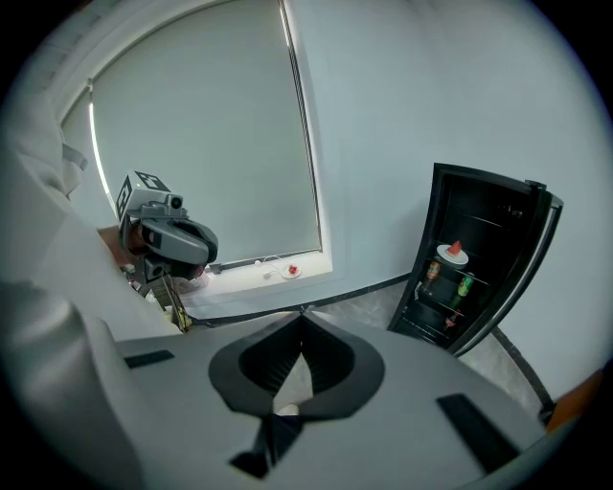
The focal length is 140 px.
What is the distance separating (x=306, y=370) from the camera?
2.364 feet

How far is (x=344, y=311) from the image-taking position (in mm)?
1057

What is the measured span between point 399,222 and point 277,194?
887 millimetres

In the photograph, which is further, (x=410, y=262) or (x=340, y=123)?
(x=410, y=262)

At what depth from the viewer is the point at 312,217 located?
3.356 feet

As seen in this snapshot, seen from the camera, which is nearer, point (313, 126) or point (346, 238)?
point (313, 126)

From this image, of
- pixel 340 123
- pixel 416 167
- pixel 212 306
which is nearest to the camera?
pixel 340 123

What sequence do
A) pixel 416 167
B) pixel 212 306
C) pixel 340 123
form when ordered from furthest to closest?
1. pixel 212 306
2. pixel 416 167
3. pixel 340 123

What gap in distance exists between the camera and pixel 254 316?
106.1 centimetres

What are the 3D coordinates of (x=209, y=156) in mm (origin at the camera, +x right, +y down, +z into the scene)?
(-606, -545, 725)

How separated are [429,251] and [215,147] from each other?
1.29 meters

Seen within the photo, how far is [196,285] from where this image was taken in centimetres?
96.7

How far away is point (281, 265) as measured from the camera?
110.8 centimetres

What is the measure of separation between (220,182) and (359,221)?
0.93m

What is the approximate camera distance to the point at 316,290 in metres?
1.06

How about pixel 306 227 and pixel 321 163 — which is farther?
pixel 306 227

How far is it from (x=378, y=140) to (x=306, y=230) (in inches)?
29.51

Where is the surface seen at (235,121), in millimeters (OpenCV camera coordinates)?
(-422, -730, 656)

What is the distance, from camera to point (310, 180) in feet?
2.97

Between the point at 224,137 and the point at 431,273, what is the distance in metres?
1.44

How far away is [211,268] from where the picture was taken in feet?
3.57

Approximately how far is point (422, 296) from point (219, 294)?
1.35m

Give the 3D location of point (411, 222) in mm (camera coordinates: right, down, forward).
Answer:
(804, -161, 959)
